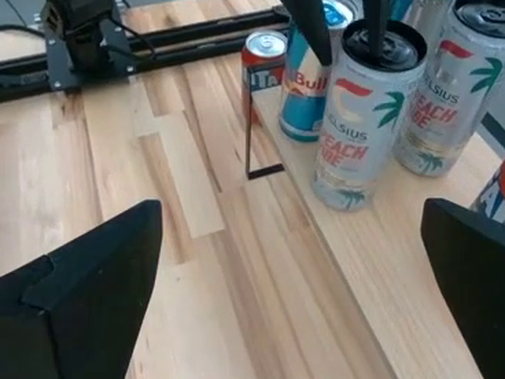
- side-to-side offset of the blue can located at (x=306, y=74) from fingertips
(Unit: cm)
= 3.0 to the right
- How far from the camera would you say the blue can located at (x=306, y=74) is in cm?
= 35.9
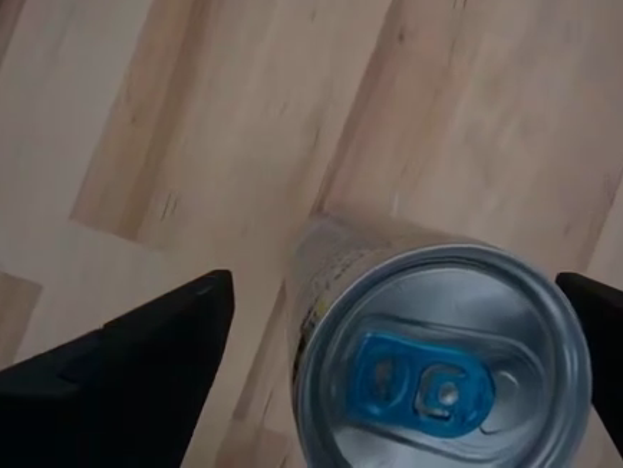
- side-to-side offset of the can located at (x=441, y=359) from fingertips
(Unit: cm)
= 0.5 to the right
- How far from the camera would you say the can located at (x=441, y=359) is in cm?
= 8.1
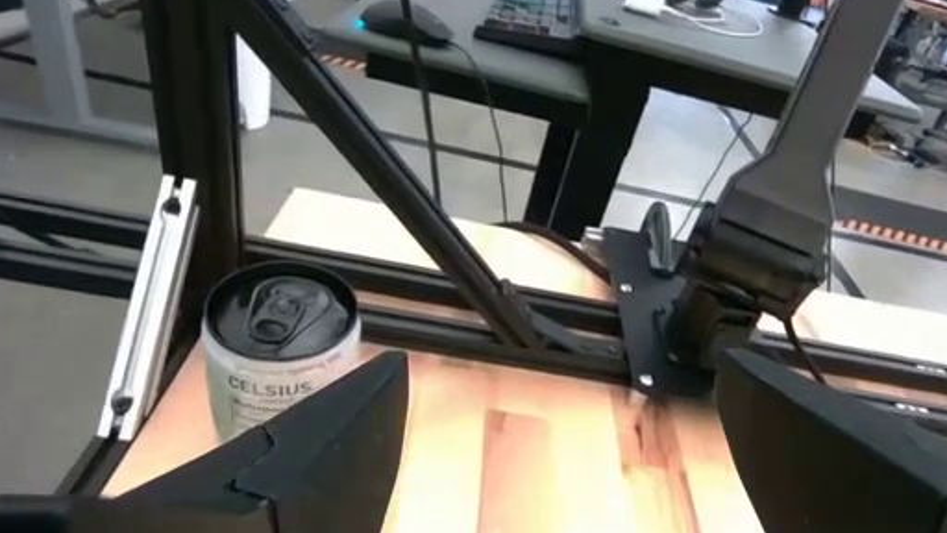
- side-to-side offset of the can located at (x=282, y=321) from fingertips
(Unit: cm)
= 9.6 to the left
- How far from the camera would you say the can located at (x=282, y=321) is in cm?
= 22.0
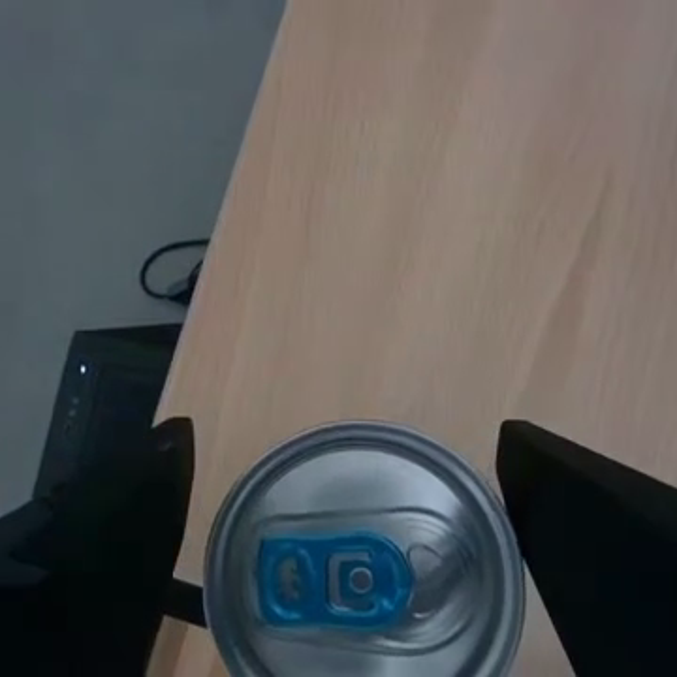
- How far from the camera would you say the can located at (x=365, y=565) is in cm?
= 8.1
